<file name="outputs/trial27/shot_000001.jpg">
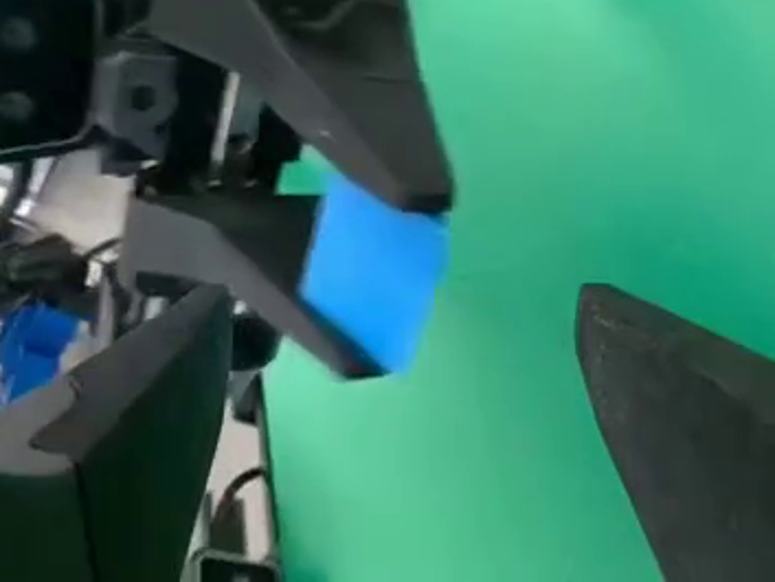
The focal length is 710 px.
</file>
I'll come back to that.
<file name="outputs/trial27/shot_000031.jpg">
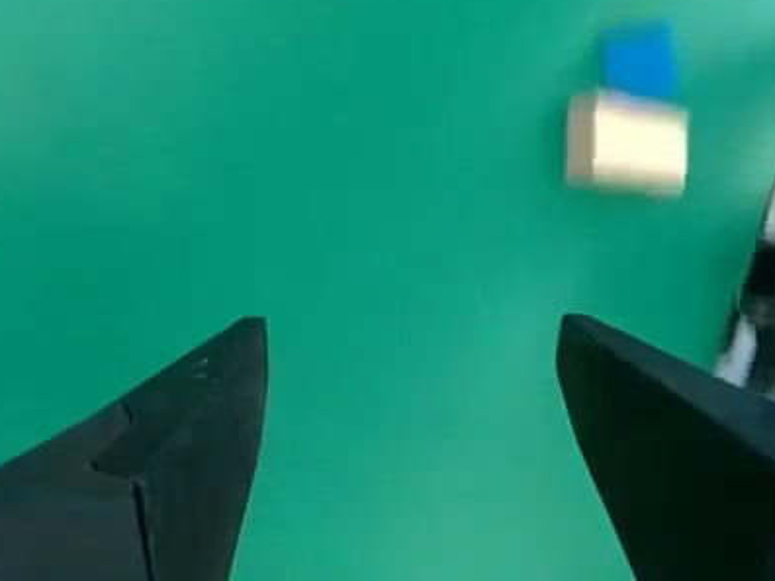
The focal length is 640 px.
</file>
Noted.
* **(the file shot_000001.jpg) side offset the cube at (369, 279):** left by 4 millimetres
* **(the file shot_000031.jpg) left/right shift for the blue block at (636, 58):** right by 114 millimetres
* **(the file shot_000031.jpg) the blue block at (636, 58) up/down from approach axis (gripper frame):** up by 34 millimetres
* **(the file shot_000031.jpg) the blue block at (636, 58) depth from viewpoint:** 277 millimetres
